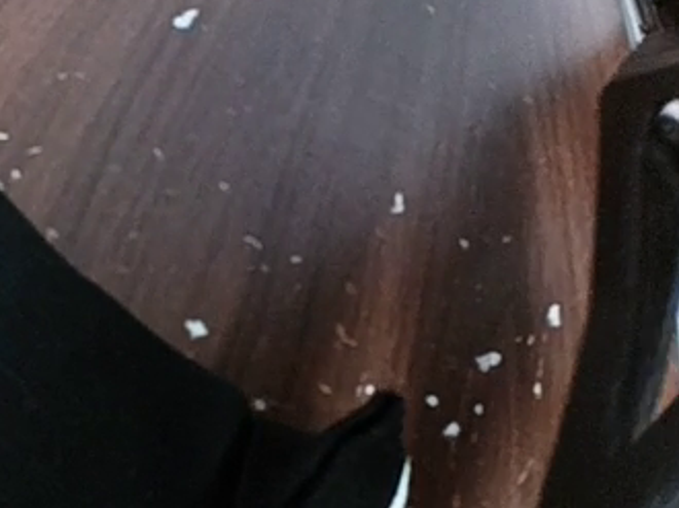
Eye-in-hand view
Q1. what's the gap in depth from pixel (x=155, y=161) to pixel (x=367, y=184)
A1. 0.030 meters

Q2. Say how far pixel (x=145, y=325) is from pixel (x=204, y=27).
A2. 0.076 meters

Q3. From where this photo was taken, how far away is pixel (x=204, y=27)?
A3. 0.151 meters

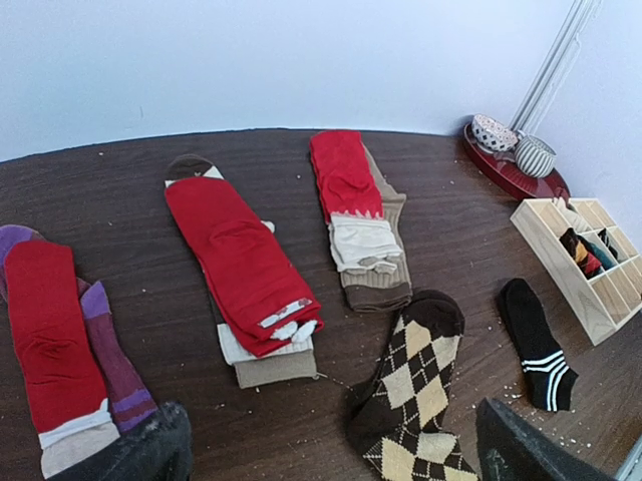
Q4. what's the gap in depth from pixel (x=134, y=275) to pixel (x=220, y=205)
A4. 0.055 meters

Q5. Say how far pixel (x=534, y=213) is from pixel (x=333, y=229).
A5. 0.357 meters

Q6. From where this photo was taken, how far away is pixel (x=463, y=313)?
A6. 0.385 meters

